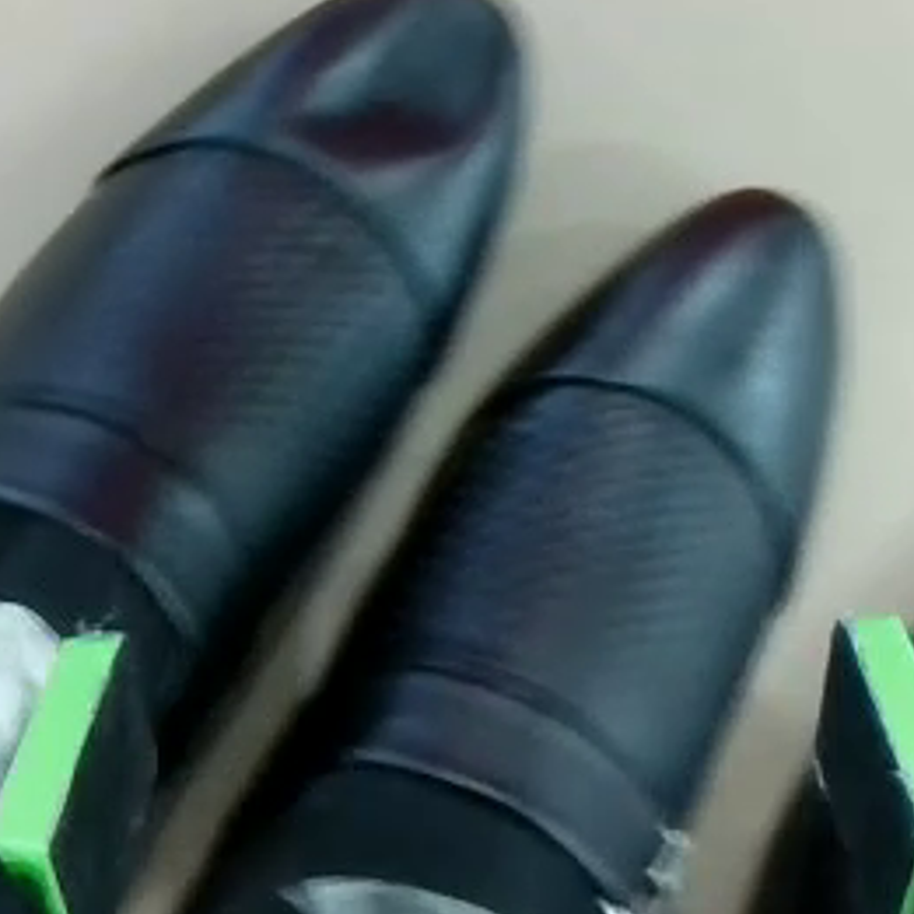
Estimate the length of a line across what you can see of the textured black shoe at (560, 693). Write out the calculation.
Actual span ≈ 7.2 cm
Opposite edges: (379, 587), (702, 777)
Span in the image = √((702 − 379)² + (777 − 587)²) = 375 px
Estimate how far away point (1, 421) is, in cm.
20.8
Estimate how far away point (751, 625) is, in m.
0.253
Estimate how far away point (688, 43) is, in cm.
32.6
